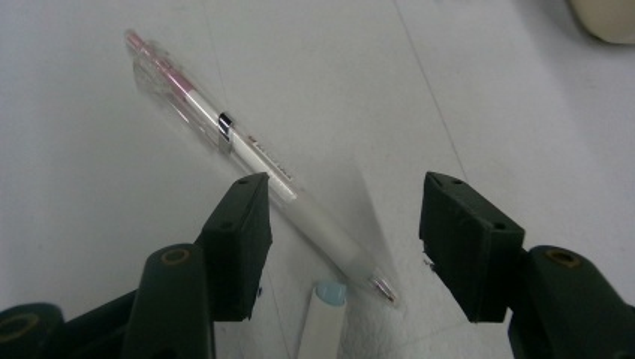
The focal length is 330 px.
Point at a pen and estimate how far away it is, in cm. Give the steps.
Position in the image: (159, 77)
Opposite edges: (128, 45), (396, 299)
Size in pixels = √((396 - 128)² + (299 - 45)²) = 369 px
Physical size ≈ 15.2 cm
Distance = focal length × physical size / size in pixels = 330 × 15.2 / 369 = 13.6 cm
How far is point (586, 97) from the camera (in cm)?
16.3
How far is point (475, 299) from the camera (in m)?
0.073
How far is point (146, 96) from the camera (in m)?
0.133
